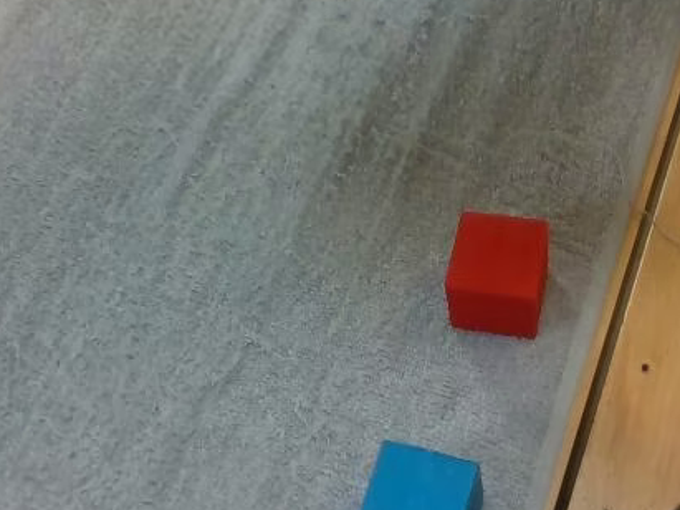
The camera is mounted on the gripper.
The real width of the red cube at pixel [498, 272] is roughly 4 cm.
The picture puts the blue cube at pixel [419, 509] at a depth of 38 cm.
From where the picture was taken, the red cube at pixel [498, 272] is about 43 cm away.
